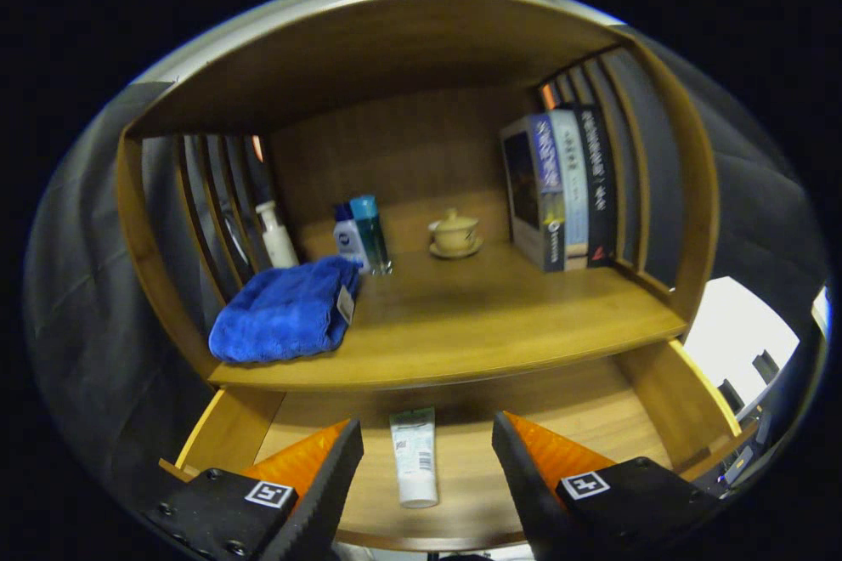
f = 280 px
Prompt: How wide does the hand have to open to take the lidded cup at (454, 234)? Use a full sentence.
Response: A grasp on the lidded cup at (454, 234) requires a jaw opening of about 7.1 centimeters.

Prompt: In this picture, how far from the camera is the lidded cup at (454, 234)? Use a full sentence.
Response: The z-distance from the camera to the lidded cup at (454, 234) is 42.8 centimeters.

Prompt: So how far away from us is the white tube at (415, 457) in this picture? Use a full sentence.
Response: The white tube at (415, 457) lies at roughly 24.7 centimeters from the camera.

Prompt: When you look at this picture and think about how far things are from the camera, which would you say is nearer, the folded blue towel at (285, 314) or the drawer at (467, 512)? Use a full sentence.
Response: Between the folded blue towel at (285, 314) and the drawer at (467, 512), the one closer to the camera is the drawer.

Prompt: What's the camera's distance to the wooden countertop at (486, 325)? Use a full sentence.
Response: The range from the camera to the wooden countertop at (486, 325) is 27.9 centimeters.

